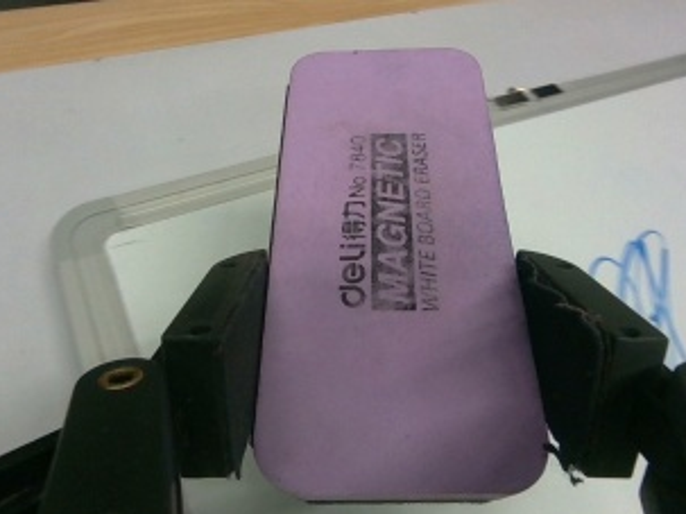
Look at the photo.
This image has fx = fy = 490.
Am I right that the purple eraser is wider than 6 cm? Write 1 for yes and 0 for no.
0
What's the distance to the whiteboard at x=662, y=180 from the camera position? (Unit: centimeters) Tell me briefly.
24 cm or so.
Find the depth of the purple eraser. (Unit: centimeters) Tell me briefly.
It's roughly 8 cm from the lens.
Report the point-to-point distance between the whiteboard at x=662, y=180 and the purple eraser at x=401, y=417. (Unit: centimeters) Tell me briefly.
Around 23 cm.
